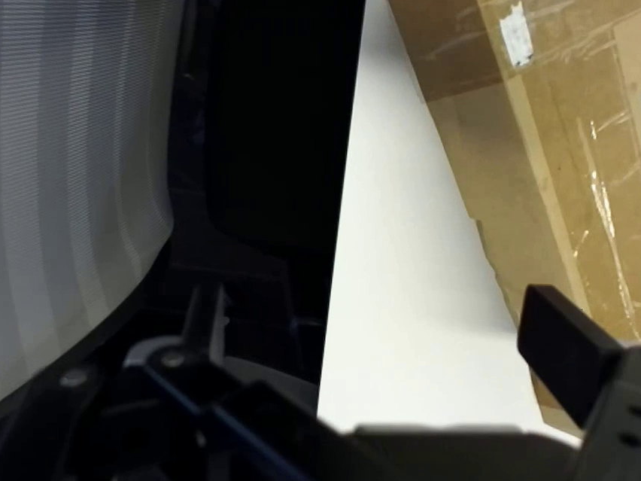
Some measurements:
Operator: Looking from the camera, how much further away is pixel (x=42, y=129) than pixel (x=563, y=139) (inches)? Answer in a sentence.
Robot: Compared with pixel (x=563, y=139), pixel (x=42, y=129) is farther from the lens by 4.5 inches.
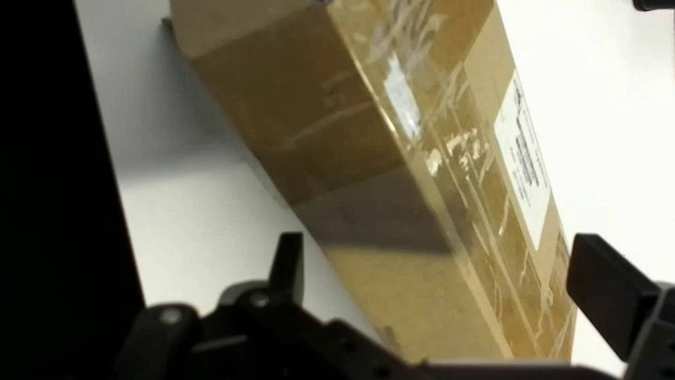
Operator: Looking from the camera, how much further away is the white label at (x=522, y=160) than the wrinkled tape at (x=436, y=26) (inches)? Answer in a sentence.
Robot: Compared with the wrinkled tape at (x=436, y=26), the white label at (x=522, y=160) is farther from the lens by 2.5 inches.
